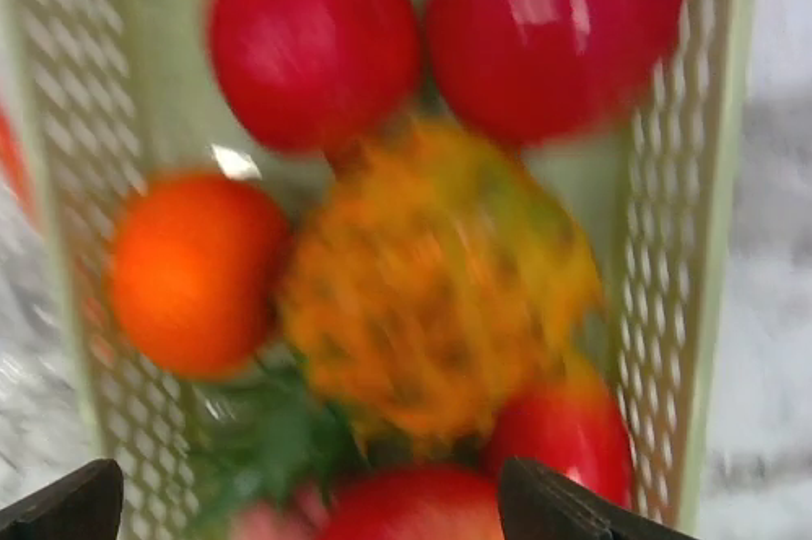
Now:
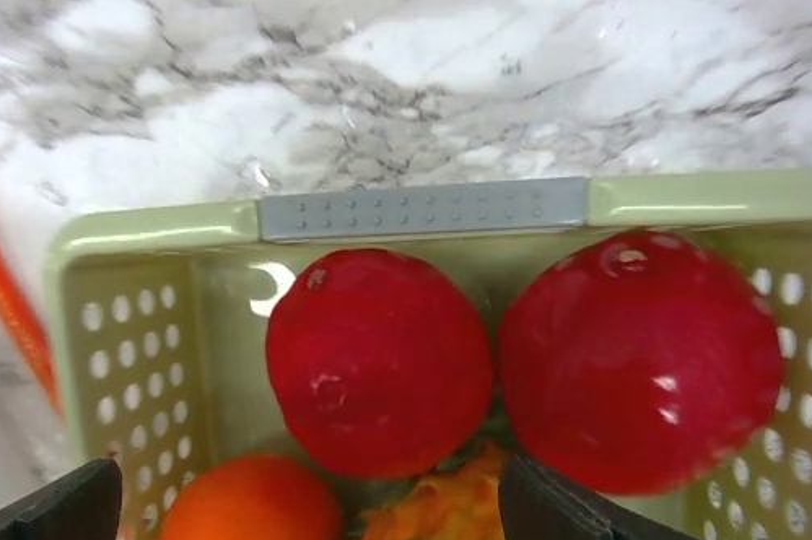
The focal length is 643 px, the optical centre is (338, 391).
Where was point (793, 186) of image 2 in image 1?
out of view
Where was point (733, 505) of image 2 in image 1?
[649, 153]
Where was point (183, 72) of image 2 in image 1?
out of view
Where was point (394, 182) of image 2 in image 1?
out of view
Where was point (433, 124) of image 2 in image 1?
out of view
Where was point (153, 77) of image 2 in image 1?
out of view
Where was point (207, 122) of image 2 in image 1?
out of view
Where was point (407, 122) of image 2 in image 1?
out of view
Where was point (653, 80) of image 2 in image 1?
out of view
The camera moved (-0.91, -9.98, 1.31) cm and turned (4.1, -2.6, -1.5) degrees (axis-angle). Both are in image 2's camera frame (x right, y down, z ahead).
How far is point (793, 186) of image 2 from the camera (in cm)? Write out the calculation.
Same point in image 1: out of view, so can't triangulate
Depth by eye: about 13.6 cm
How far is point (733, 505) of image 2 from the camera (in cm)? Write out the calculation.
Same point in image 1: (649, 153)
Lens distortion: small
Corrected for the turn = (649, 153) rotated by (-4.1, 2.6, 1.5) degrees = (684, 208)
Parallax in y = 208 - 505 = -297 px
Pixels from centre = 208 - 391 = -183 px
Depth = (focal length * move down - pixels from centre * move ahead) / parallax = (643 * (-9.98) - (-183) * 1.31) / (-297) = (-6417.14 - (-239.73)) / (-297) = -6177.41 / (-297) = 20.8 cm
